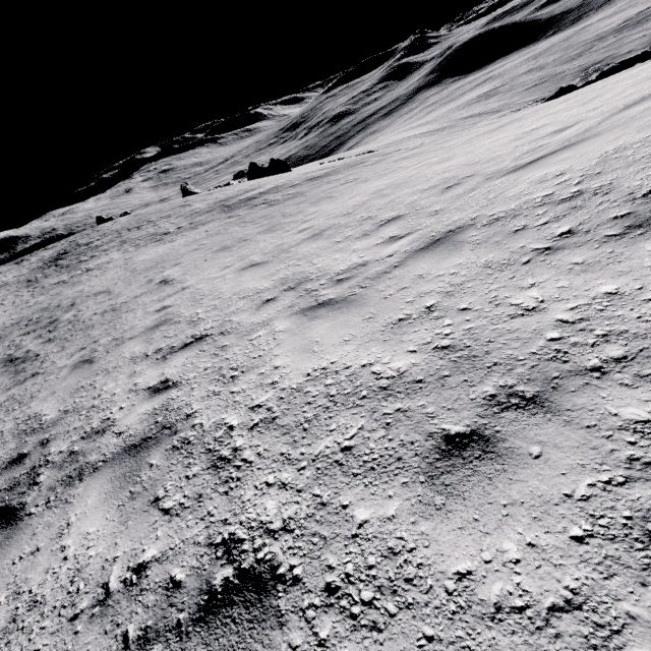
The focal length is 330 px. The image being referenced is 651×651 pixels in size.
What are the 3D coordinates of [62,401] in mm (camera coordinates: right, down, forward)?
(-4525, 1304, 5602)

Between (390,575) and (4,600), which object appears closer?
(390,575)

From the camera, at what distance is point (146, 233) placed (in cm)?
2480

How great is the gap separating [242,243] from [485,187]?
790 centimetres

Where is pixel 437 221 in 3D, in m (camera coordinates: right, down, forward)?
(1.70, -1.57, 4.91)

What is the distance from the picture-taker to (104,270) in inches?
740

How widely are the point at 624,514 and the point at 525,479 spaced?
326 millimetres

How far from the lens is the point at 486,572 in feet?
4.12

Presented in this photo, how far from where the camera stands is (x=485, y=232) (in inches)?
145

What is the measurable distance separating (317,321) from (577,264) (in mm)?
2481

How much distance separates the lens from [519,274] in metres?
2.73

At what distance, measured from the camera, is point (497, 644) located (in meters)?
1.09

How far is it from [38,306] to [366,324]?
21166 mm

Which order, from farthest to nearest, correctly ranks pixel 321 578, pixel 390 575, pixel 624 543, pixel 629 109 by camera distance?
pixel 629 109 > pixel 321 578 > pixel 390 575 > pixel 624 543

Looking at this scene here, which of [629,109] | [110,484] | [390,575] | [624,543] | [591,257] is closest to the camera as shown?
[624,543]

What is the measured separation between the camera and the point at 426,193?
6559 millimetres

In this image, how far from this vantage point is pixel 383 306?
3.41 m

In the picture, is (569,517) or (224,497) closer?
(569,517)

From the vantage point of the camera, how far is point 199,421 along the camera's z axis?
3174 mm

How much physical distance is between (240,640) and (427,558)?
94cm

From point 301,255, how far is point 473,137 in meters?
7.42

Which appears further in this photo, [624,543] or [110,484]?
[110,484]

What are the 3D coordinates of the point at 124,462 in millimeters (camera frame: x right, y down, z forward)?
(-2005, 1365, 3248)
